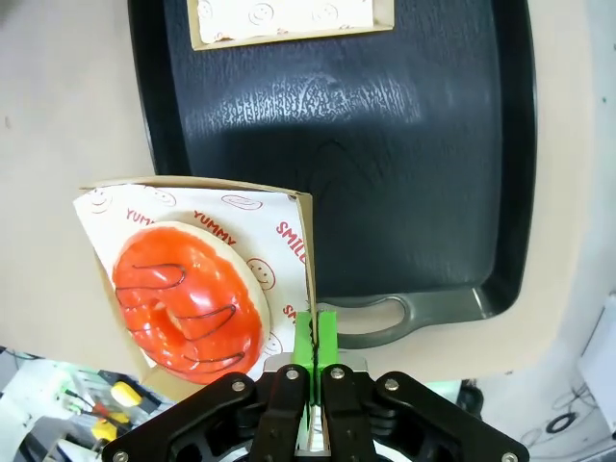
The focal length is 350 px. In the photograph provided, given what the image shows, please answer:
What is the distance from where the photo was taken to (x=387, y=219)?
10.74 inches

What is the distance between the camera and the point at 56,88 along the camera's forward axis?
25.6 centimetres

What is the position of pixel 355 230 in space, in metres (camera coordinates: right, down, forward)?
(0.037, -0.007, 0.280)

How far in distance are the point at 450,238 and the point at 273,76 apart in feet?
0.62

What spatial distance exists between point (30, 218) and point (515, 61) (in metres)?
0.51

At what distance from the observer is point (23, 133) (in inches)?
10.98

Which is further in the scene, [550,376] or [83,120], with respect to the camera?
[550,376]

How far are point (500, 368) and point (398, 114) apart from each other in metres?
0.30

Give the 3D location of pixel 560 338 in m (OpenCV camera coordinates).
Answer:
(1.235, 0.487, 1.355)

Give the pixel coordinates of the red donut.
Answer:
(188,296)

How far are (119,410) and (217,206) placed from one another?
0.81m

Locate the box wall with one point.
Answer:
[309,251]

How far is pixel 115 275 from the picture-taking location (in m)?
0.16

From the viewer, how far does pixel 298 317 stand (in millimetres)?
139

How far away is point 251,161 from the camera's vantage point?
0.866 ft

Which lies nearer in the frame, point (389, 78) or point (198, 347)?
point (198, 347)

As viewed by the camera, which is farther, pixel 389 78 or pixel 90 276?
pixel 90 276

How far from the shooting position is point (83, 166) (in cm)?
28.7

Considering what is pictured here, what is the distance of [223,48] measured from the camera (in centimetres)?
22.9
